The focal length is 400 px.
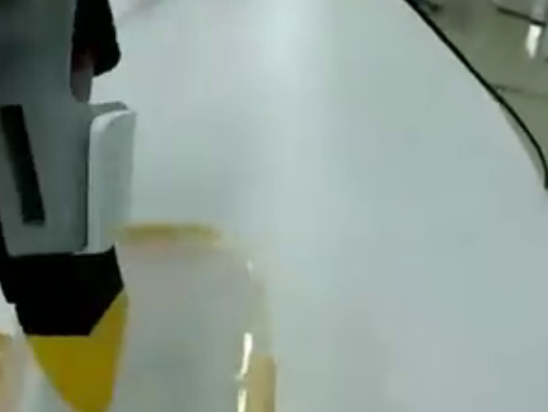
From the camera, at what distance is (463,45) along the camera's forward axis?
2271mm

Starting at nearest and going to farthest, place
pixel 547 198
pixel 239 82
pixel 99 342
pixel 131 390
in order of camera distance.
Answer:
pixel 99 342
pixel 131 390
pixel 547 198
pixel 239 82

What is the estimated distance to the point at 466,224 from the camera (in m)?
0.264

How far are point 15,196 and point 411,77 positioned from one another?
0.407 metres

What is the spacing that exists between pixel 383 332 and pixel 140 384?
141mm

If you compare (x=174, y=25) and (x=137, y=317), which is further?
(x=174, y=25)

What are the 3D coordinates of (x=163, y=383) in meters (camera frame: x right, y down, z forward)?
(-0.059, 0.096, 0.194)

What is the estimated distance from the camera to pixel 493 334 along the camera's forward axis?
209mm

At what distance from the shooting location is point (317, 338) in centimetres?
21.2

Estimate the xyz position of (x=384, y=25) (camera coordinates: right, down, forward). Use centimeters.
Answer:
(15.7, -25.2, 49.1)

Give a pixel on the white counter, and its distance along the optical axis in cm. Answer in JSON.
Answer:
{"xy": [407, 245], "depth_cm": 25.3}

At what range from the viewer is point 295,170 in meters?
0.299

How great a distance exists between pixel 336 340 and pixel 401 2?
1.865ft

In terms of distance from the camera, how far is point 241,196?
0.927 feet

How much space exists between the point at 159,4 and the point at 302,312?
0.579m

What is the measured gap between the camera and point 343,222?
26.6 cm

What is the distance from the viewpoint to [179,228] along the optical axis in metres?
0.264

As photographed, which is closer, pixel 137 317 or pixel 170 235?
pixel 137 317
